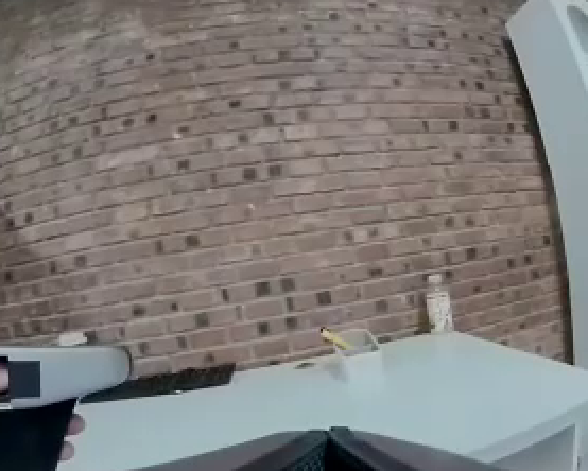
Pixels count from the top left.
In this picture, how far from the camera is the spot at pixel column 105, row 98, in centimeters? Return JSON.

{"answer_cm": 97.9}

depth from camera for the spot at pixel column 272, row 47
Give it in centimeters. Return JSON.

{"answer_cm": 103.4}

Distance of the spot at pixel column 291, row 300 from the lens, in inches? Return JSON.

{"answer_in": 36.8}

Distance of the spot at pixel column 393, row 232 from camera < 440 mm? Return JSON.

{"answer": false}

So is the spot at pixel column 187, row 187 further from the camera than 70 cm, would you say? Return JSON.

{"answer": true}

